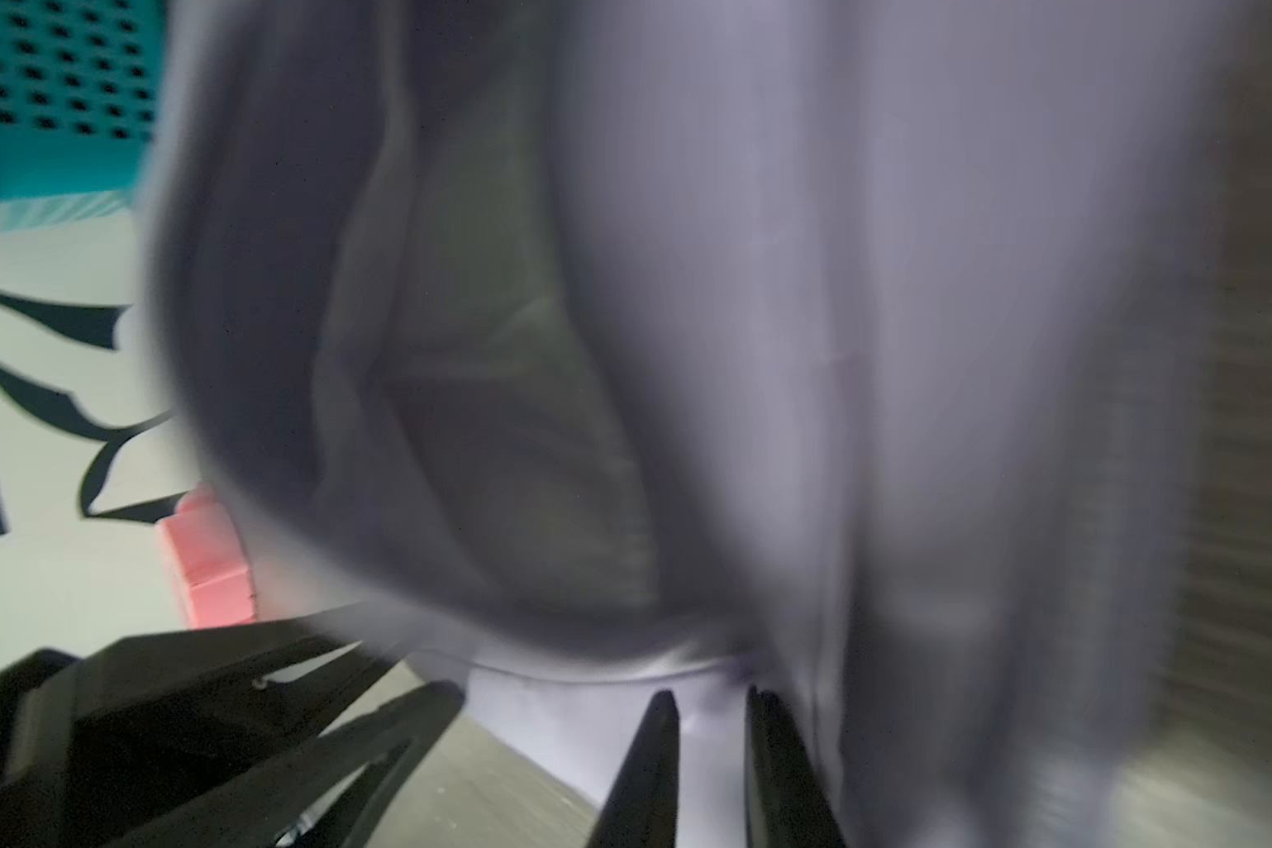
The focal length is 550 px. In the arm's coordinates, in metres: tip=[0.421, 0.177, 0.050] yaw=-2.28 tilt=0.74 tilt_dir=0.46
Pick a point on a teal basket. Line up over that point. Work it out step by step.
Teal basket: at (60, 8)
Where the gripper would land: (803, 633)
Error right in the image ~ -0.403 m
Error up in the image ~ 0.196 m
Image right, in the arm's axes = (cos(yaw), sin(yaw)) = (cos(-2.28), sin(-2.28)) = (-0.651, -0.759)
Image up, in the arm's axes = (-sin(yaw), cos(yaw)) = (0.759, -0.651)
Move = error right * image right + error up * image up = -0.403 * (-0.651, -0.759) + 0.196 * (0.759, -0.651) = (0.411, 0.178) m
New position = tip + move = (0.421, 0.177) + (0.411, 0.178) = (0.832, 0.355) m
Length of the move = sqrt(0.411**2 + 0.178**2) = 0.448 m
Lined up before moving (within 0.02 m)? 0.448 >= 0.02, so no
